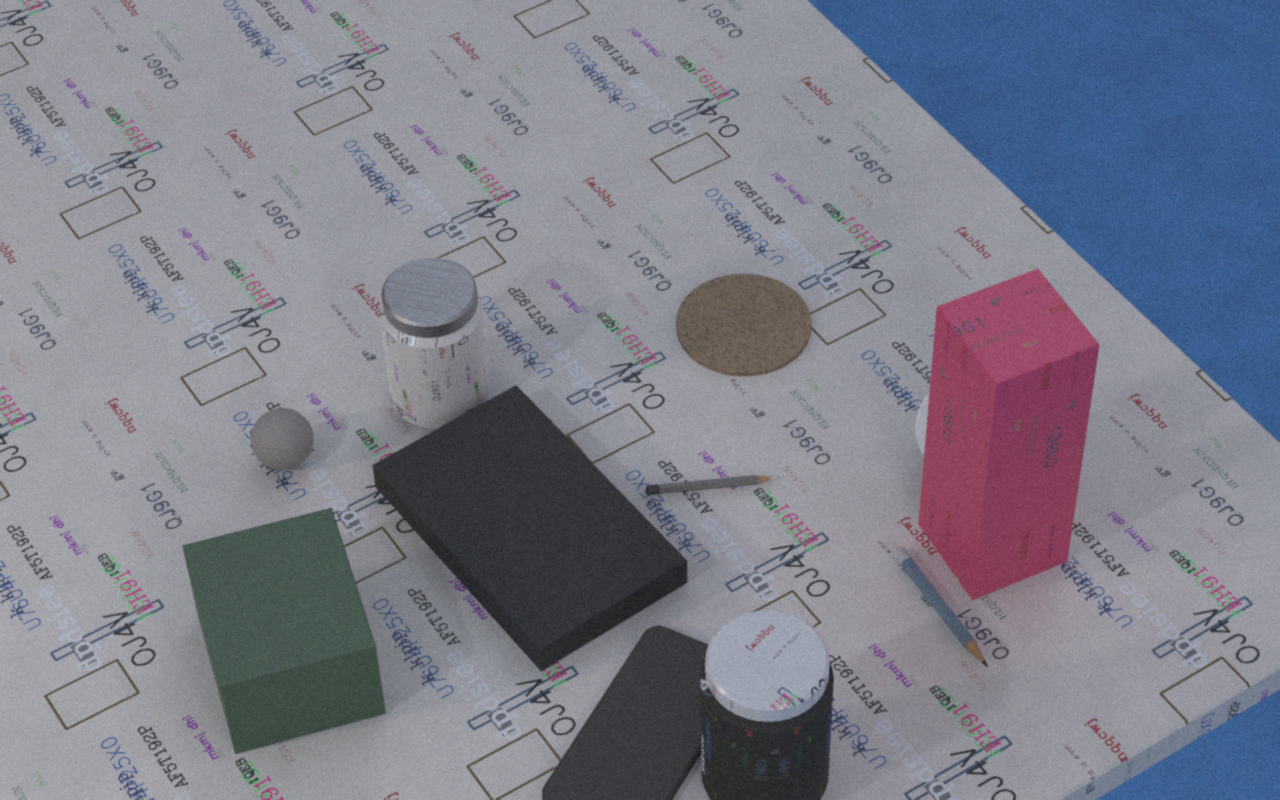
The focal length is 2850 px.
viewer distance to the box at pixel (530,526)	1.89 meters.
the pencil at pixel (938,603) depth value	1.86 meters.
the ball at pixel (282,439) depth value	1.93 meters.
